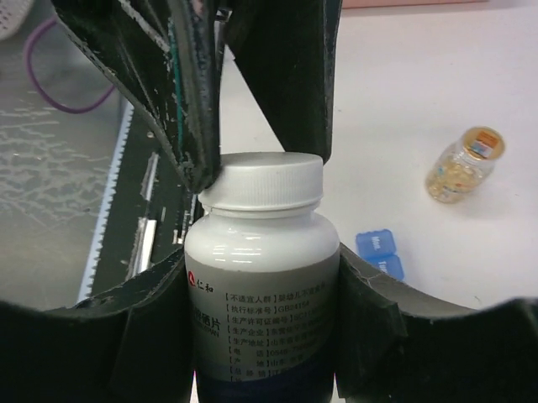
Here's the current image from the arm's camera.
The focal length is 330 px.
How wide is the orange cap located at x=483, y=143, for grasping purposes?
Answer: ~3.6 cm
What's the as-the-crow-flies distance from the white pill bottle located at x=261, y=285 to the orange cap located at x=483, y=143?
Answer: ~31.0 cm
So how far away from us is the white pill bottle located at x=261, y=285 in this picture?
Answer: ~8.7 cm
